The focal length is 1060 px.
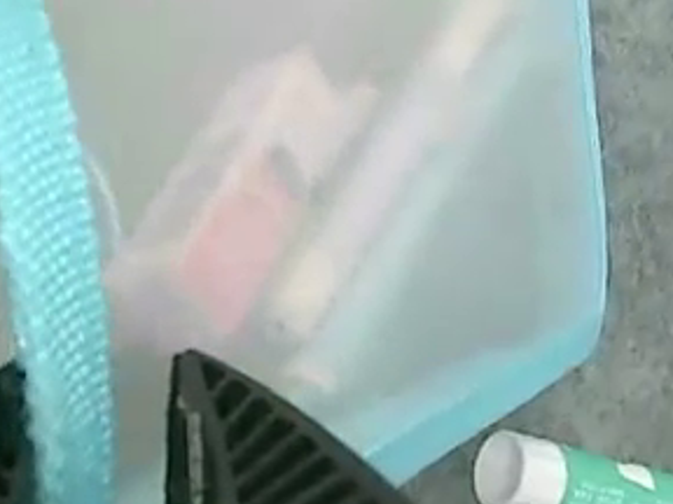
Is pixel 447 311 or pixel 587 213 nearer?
pixel 447 311

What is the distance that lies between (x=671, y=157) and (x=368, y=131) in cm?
11.2

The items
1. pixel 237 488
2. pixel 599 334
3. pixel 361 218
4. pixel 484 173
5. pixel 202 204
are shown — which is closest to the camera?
pixel 237 488

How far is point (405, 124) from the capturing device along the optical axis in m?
0.250

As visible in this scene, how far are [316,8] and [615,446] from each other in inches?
5.65

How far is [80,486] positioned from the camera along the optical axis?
114 millimetres

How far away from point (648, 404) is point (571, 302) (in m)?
0.042

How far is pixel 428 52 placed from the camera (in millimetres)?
255

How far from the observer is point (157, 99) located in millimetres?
203

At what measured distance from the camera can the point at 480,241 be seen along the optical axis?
0.265 meters

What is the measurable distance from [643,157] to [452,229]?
0.258ft

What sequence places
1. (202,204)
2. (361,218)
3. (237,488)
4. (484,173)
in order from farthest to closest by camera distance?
1. (484,173)
2. (361,218)
3. (202,204)
4. (237,488)

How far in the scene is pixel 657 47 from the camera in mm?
316

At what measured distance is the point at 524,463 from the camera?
0.860 ft

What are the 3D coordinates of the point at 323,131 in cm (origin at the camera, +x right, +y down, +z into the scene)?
(-0.3, -2.7, 23.4)

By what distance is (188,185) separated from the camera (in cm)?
21.2

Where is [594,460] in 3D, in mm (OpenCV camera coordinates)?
(61, 50, 273)

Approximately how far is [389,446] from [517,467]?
0.136 feet

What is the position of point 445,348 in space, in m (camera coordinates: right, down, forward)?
(0.025, 0.022, 0.254)

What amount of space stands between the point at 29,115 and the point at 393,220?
0.146 metres

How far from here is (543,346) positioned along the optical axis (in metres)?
0.275

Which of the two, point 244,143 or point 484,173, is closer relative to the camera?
point 244,143

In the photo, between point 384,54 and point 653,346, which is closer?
point 384,54
